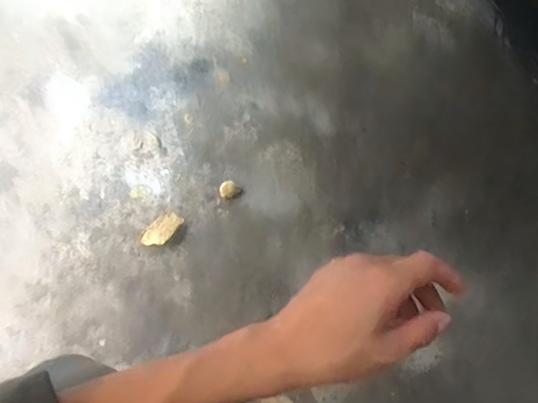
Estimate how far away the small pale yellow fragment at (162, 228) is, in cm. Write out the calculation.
Endpoints: (145, 246), (177, 214)
Real size ≈ 6.9 cm
Size in pixels = √((177 - 145)² + (246 - 214)²) = 45 px
Focal length ≈ 450 px
Distance from the camera = focal length · real size / size in pixels = 450 · 6.9 / 45 = 69.0 cm
